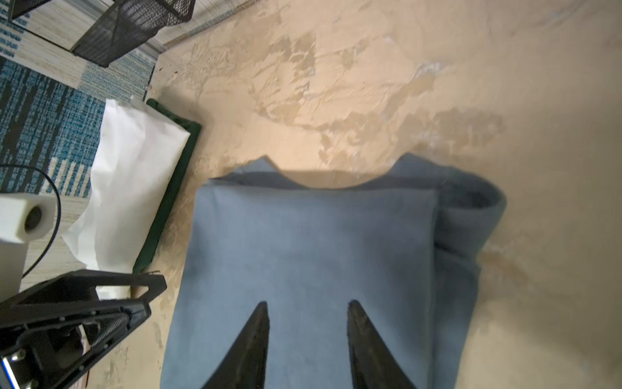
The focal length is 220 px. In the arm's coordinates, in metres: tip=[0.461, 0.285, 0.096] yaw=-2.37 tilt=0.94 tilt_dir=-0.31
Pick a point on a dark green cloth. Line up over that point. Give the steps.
Dark green cloth: at (191, 126)
Going straight down, the gripper lands at: (362, 298)
Gap right in the image ≈ -0.231 m
Gap up in the image ≈ 0.205 m
Image right, in the arm's axes = (cos(yaw), sin(yaw)) = (cos(-2.37), sin(-2.37)) = (-0.717, -0.697)
Image up, in the arm's axes = (-sin(yaw), cos(yaw)) = (0.697, -0.717)
Move = gap right × image right + gap up × image up = -0.231 × (-0.717, -0.697) + 0.205 × (0.697, -0.717) = (0.309, 0.014) m
Target = tip + move = (0.461, 0.285) + (0.309, 0.014) = (0.770, 0.299) m
Length of the move = √(0.309² + 0.014²) = 0.309 m
Lined up before the move (within 0.02 m)? 0.309 ≥ 0.02, so no
